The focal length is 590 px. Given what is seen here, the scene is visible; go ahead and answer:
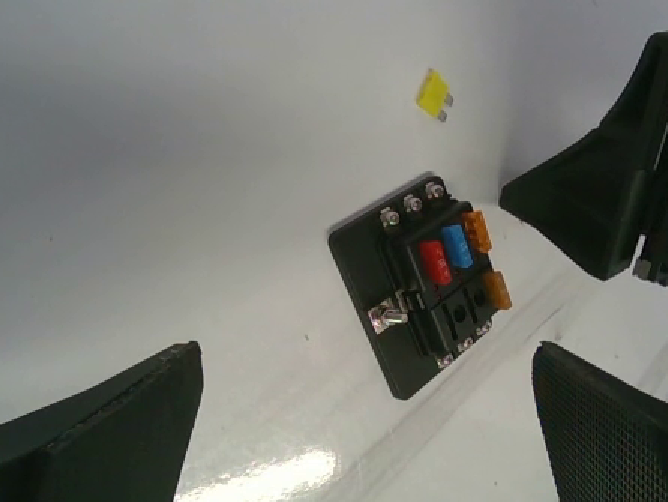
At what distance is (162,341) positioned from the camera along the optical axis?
0.214 m

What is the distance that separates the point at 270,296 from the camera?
238 mm

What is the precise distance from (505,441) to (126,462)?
256mm

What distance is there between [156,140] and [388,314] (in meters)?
0.120

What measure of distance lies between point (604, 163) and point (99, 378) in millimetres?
221

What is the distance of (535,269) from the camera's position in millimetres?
330

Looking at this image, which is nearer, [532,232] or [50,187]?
[50,187]

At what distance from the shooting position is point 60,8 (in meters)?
0.198

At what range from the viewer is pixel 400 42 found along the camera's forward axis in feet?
0.907

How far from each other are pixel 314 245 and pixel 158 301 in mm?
69

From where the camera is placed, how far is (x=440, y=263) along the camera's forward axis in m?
0.250

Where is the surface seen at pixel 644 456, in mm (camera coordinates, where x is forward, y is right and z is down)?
(88, 49, 32)

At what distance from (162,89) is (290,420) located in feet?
0.449

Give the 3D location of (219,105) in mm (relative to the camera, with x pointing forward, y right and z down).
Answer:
(227, -43, -55)

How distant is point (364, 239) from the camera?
25.8 cm

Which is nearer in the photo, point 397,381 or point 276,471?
point 276,471

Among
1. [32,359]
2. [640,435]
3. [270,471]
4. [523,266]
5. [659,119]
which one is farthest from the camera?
[523,266]

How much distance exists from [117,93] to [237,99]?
4.4 centimetres

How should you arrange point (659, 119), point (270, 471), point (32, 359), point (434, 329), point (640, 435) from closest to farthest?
point (640, 435) → point (32, 359) → point (659, 119) → point (270, 471) → point (434, 329)

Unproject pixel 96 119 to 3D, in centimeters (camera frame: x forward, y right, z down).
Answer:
(20.3, -7.9, -4.4)

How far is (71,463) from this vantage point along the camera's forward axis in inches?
3.46

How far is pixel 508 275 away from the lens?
0.317m
